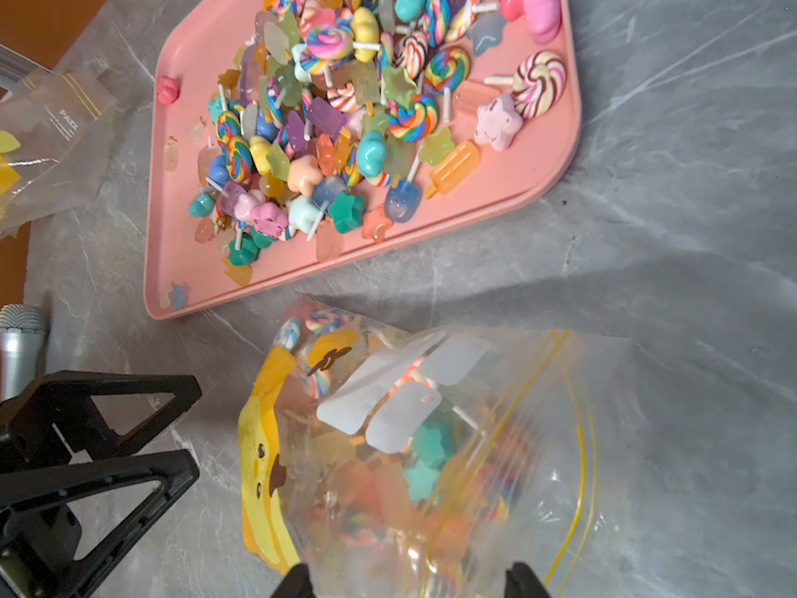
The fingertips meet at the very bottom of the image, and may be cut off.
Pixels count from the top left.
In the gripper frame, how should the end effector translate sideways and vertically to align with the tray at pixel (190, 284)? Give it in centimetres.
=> left: 19.0 cm, then down: 3.4 cm
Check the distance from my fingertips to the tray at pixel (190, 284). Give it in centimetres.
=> 34.5 cm
